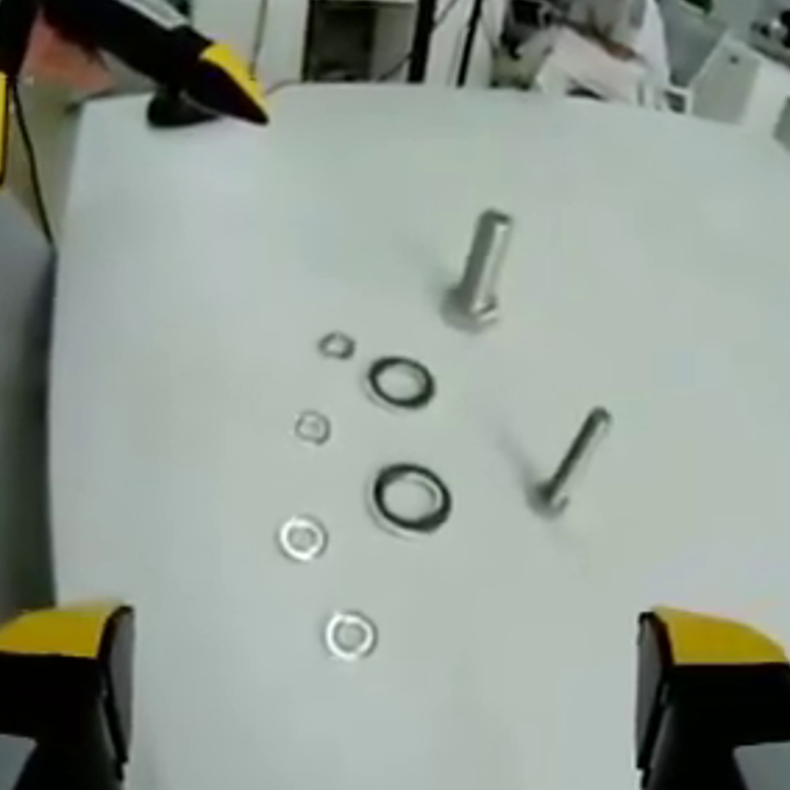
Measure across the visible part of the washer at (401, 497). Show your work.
Physical span ≈ 3.3 cm
Edges: (371, 497), (449, 497)
Span in pixels = 449 − 371 = 78 px
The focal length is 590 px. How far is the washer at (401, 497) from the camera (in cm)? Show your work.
Distance = focal length × physical span ÷ span in pixels = 590 × 3.3 ÷ 78 = 25.0 cm
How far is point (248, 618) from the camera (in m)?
0.194
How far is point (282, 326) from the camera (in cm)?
30.9
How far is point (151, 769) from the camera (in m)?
0.148
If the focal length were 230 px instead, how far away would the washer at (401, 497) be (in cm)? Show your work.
Distance = focal length × physical span ÷ span in pixels = 230 × 3.3 ÷ 78 = 9.7 cm
